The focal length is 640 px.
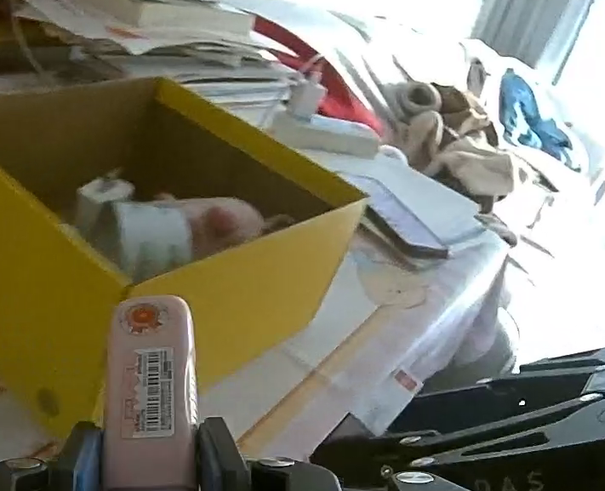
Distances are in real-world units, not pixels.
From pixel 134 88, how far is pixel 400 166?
0.483 m

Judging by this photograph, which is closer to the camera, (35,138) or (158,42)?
(35,138)

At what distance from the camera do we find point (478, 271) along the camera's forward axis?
732 millimetres

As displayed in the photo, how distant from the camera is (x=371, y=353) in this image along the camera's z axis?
0.503 m

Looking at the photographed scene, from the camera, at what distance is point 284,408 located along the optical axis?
0.408m

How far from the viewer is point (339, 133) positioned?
0.838 m

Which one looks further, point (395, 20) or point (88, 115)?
point (395, 20)

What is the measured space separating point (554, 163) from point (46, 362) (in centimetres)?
290.4

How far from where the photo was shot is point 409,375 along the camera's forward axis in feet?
1.752

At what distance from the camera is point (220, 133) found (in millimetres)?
499

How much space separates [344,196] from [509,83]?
8.711 ft

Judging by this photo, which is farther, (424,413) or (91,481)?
(424,413)

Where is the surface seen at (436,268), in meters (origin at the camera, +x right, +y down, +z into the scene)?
(0.149, 0.024, 0.688)

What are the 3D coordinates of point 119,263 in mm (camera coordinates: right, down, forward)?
(-106, 10, 358)

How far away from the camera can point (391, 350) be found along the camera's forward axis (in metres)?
0.519

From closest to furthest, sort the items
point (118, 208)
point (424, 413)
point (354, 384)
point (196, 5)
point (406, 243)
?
point (424, 413) → point (118, 208) → point (354, 384) → point (406, 243) → point (196, 5)

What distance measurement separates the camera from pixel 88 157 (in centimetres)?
49.1

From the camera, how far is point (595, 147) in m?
3.363

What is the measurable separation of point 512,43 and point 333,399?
3634 millimetres

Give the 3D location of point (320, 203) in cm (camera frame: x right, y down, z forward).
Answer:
(1.3, -3.0, 46.7)

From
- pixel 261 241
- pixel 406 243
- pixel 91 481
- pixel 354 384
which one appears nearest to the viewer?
pixel 91 481

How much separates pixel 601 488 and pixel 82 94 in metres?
0.429

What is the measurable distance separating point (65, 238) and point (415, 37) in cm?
209.2
